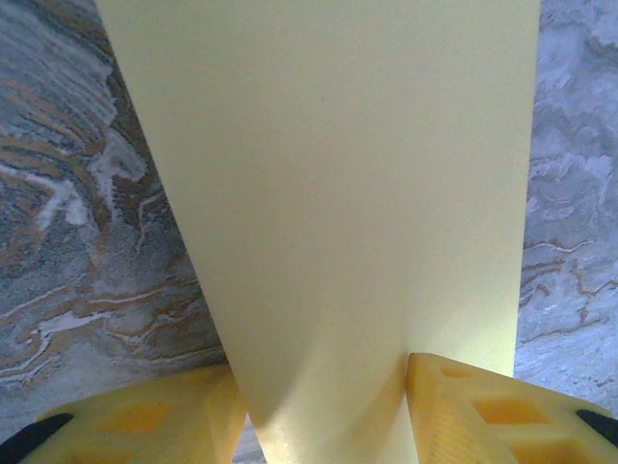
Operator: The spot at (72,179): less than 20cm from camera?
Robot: Yes.
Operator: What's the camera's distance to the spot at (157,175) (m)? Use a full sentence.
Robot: In this image, the depth of the spot at (157,175) is roughly 0.068m.
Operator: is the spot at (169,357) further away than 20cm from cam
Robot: No.
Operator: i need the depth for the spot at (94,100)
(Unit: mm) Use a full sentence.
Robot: Looking through the camera, the spot at (94,100) is about 60mm away.
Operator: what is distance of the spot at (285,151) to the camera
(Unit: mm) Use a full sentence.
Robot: From where the picture was taken, the spot at (285,151) is about 71mm away.
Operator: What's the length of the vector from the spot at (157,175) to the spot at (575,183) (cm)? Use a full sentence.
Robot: The distance separating the spot at (157,175) and the spot at (575,183) is roughly 11.4cm.
